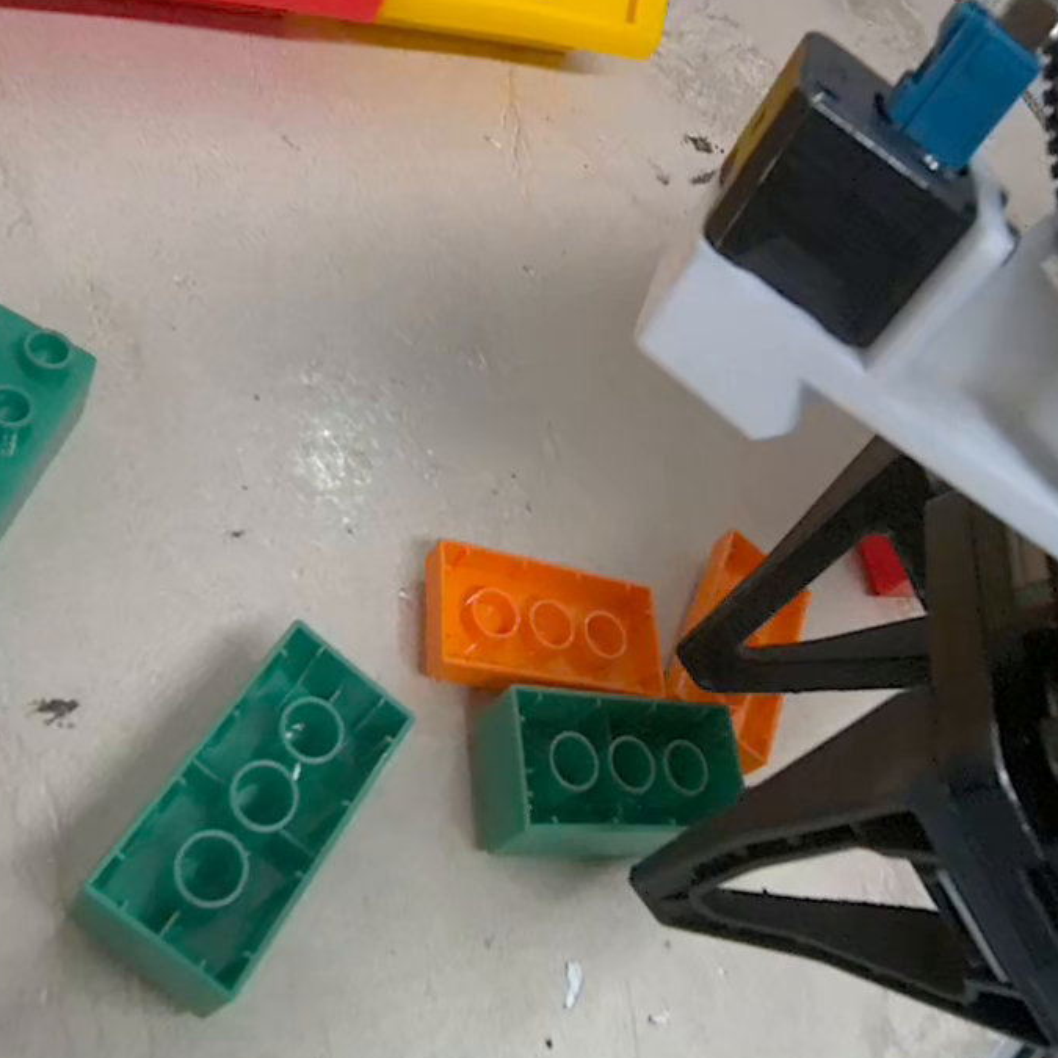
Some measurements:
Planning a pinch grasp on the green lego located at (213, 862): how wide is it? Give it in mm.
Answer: approx. 31 millimetres
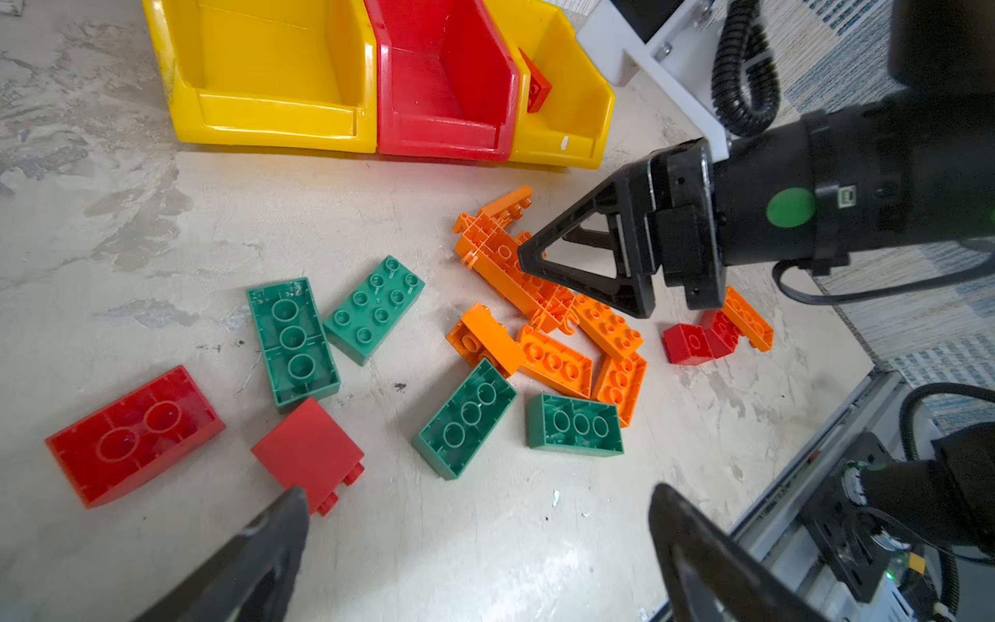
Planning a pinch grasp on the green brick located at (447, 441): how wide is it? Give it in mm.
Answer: approx. 32 millimetres
